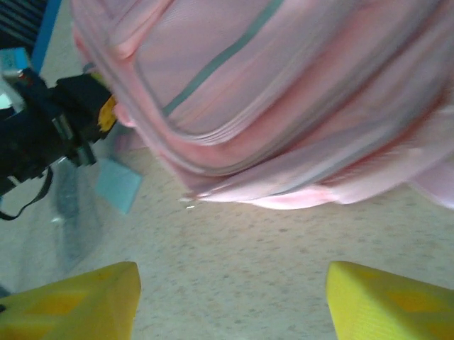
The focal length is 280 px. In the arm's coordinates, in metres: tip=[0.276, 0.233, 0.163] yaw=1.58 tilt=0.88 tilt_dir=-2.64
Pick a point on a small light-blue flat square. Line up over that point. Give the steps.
Small light-blue flat square: pixel (118, 184)
Where the gripper would land: (326, 263)
Error right in the picture: about -0.252 m
Error up in the picture: about 0.097 m
Picture right, in the arm's axes = (cos(yaw), sin(yaw)) = (cos(1.58), sin(1.58)) = (-0.009, 1.000)
Picture up, in the arm's axes = (-sin(yaw), cos(yaw)) = (-1.000, -0.009)
Move = error right * picture right + error up * picture up = -0.252 * (-0.009, 1.000) + 0.097 * (-1.000, -0.009) = (-0.095, -0.253) m
New position = tip + move = (0.276, 0.233) + (-0.095, -0.253) = (0.181, -0.020) m
Distance to move = sqrt((-0.095)^2 + (-0.253)^2) = 0.270 m
Lined up before moving (within 0.02 m)? 0.270 >= 0.02, so no
